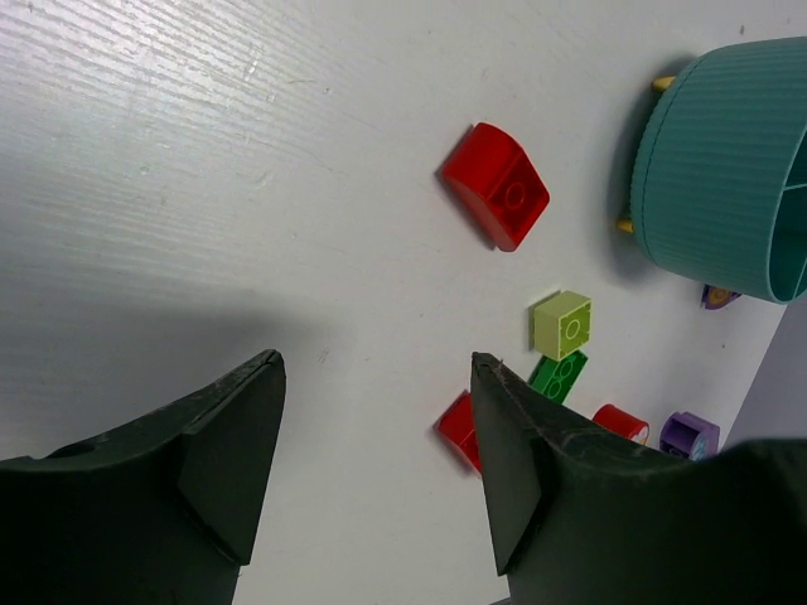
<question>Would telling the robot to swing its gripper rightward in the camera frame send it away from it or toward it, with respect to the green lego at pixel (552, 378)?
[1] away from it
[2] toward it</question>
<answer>2</answer>
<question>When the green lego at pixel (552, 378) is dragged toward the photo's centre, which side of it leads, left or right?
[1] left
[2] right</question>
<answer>1</answer>
